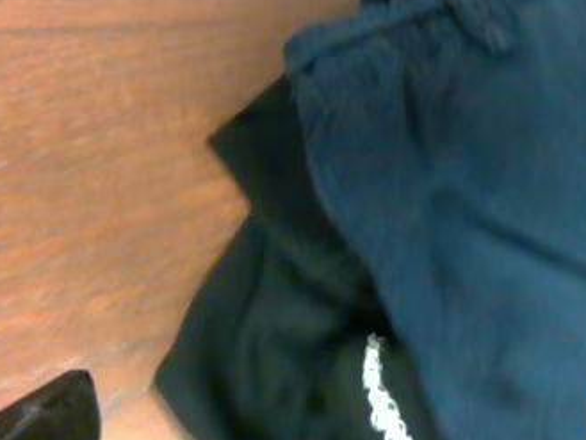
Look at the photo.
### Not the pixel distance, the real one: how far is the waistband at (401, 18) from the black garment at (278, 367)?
~13.8 centimetres

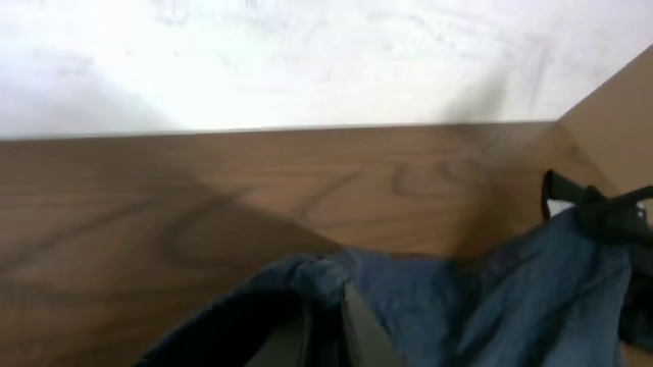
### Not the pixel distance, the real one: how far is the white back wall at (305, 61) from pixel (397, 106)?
~15.7 centimetres

